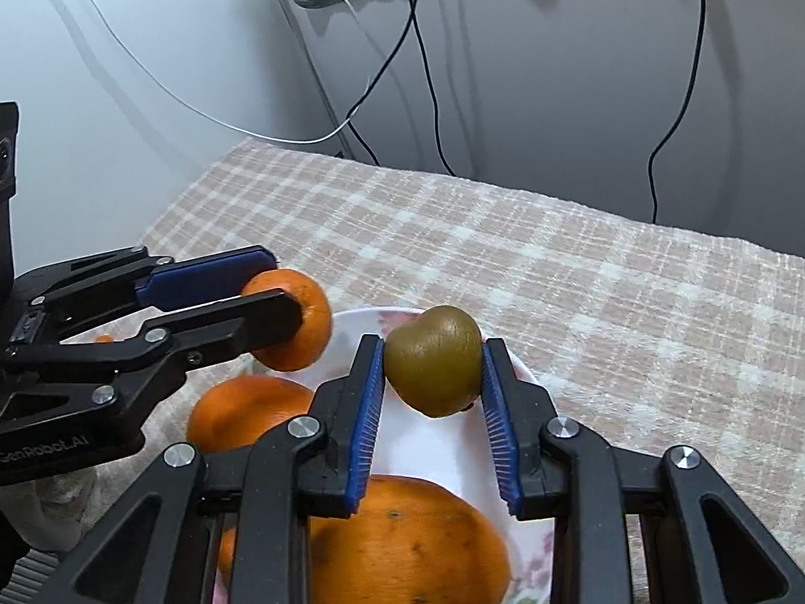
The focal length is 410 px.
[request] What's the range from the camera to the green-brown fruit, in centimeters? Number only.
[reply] 10.9
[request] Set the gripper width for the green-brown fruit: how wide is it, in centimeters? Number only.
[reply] 2.8
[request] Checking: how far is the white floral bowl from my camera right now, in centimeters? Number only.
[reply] 16.6
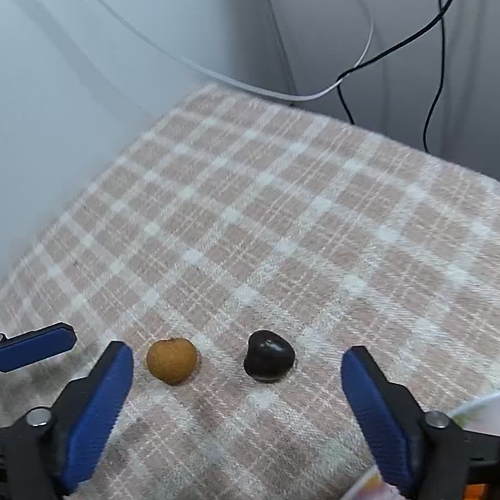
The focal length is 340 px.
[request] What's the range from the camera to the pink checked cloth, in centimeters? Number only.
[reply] 22.9
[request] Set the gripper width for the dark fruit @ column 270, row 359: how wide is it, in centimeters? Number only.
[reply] 2.3
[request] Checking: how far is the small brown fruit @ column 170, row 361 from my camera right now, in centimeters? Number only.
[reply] 17.1
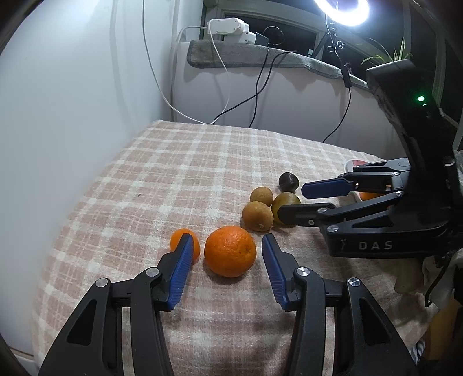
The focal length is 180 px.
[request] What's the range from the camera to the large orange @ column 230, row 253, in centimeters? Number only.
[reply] 11.2
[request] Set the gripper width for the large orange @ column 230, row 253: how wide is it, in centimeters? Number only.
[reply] 3.7
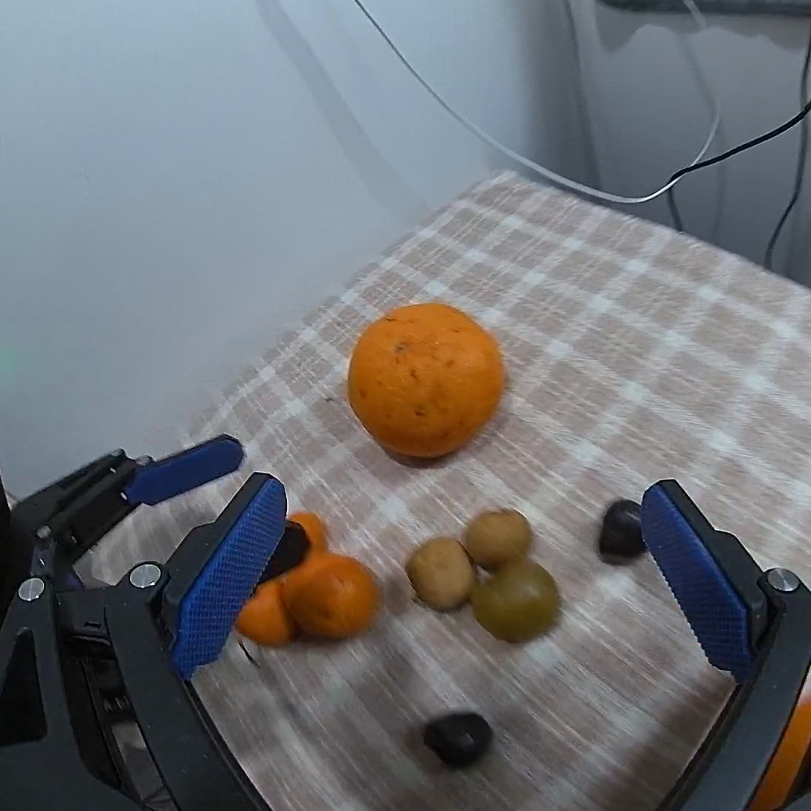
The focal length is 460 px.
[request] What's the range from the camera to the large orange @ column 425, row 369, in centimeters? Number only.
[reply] 18.9
